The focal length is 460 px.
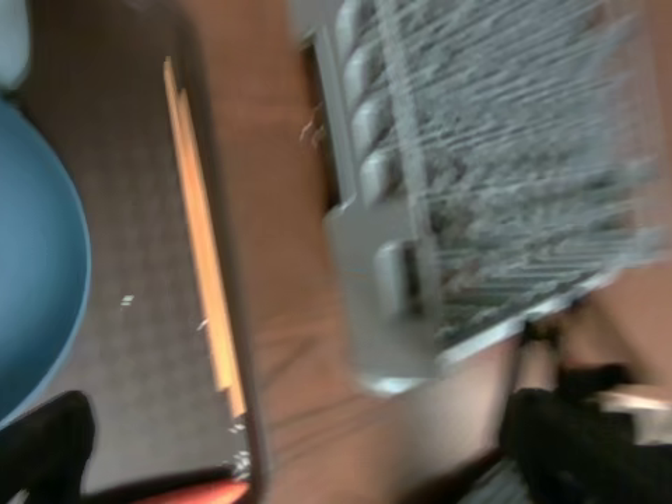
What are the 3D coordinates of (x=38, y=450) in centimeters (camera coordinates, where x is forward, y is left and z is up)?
(7.2, 5.0, -3.3)

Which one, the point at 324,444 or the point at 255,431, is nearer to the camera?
the point at 255,431

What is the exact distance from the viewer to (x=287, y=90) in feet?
1.292

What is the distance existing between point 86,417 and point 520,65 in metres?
0.623

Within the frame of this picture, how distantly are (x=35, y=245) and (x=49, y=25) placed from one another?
14.2 centimetres

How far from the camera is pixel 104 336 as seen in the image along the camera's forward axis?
0.287 m

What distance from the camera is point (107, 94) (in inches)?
11.66

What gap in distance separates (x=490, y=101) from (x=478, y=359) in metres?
0.304

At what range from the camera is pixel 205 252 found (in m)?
0.335

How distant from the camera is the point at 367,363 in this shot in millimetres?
404

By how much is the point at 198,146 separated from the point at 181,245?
0.252 ft

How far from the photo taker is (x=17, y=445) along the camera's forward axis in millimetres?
67

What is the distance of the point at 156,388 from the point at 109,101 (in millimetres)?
199

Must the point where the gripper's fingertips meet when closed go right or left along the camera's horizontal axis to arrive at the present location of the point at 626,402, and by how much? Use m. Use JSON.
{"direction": "right", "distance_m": 0.188}

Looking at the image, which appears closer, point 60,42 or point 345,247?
point 60,42

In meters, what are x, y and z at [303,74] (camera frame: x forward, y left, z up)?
(0.406, 0.030, 0.159)

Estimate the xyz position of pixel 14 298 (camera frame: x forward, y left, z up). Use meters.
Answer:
(0.255, 0.191, -0.028)

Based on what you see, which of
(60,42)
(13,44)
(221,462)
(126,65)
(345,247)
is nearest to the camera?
(13,44)

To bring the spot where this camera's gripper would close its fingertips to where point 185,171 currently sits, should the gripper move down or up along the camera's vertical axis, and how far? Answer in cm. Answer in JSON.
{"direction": "up", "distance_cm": 9.3}

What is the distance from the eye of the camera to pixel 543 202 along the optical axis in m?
0.593

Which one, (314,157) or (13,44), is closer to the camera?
(13,44)

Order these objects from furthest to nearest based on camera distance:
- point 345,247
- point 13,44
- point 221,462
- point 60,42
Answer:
point 345,247 → point 221,462 → point 60,42 → point 13,44

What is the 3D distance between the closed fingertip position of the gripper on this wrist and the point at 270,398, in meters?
0.287

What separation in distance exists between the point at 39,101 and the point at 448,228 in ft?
1.287

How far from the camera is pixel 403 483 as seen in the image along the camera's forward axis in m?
0.454

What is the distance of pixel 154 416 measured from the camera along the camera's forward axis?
1.000 ft

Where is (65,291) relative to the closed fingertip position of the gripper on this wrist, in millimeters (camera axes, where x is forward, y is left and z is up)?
(153, 147, 11)
